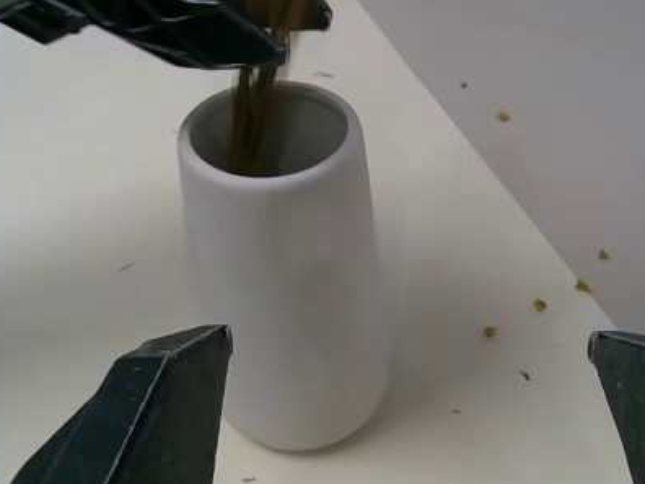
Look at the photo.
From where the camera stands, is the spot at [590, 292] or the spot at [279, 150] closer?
spot at [279, 150]
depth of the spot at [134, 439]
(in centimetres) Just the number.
6.5
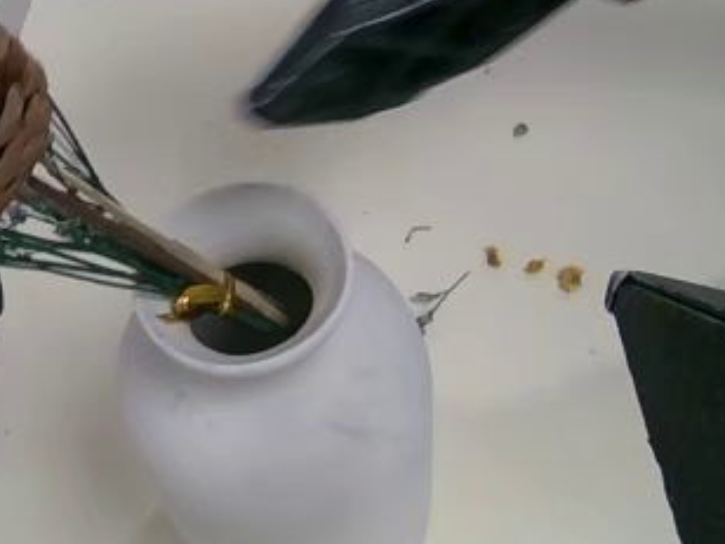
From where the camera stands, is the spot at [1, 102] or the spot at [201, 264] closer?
spot at [1, 102]
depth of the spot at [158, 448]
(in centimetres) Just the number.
18.4
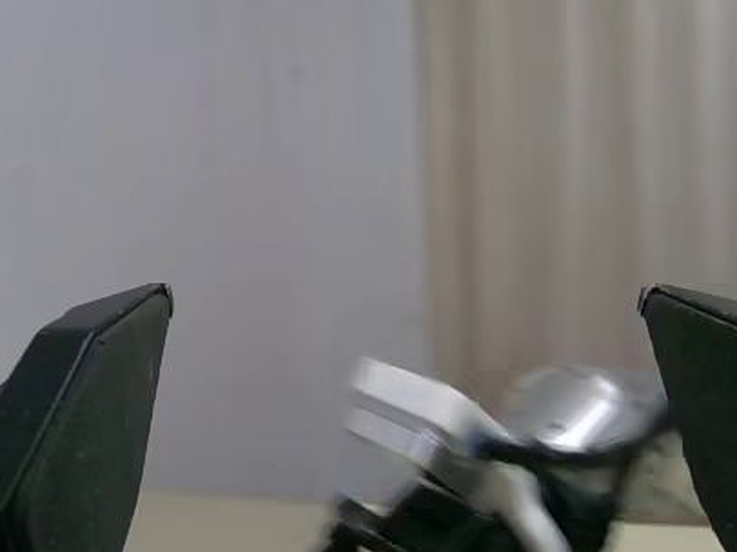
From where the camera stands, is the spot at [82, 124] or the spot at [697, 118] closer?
spot at [82, 124]
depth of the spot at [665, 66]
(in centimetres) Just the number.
117.7
